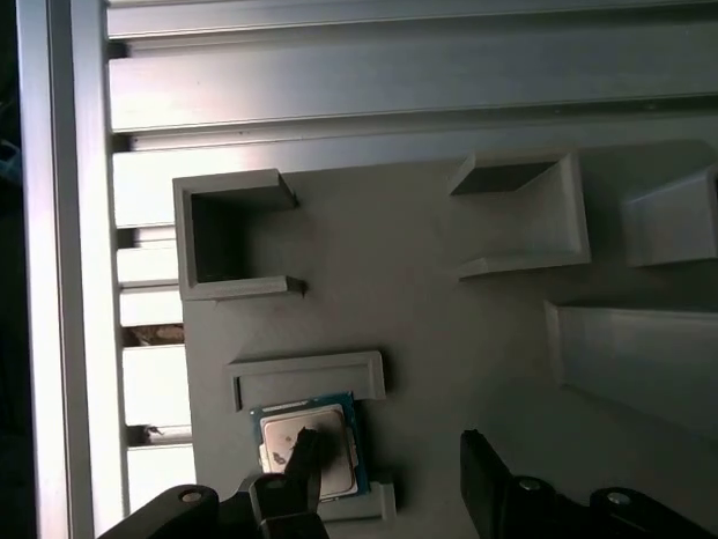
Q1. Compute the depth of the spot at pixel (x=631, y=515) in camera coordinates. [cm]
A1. 9.5 centimetres

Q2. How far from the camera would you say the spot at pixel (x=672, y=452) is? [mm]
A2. 176 millimetres

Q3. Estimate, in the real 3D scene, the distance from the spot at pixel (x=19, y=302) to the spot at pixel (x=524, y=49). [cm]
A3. 115.6 centimetres

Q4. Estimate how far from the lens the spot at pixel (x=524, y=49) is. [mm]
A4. 192 millimetres

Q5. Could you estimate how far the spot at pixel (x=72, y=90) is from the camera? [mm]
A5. 191 millimetres

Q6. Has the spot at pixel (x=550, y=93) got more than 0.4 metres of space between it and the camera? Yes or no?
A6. no

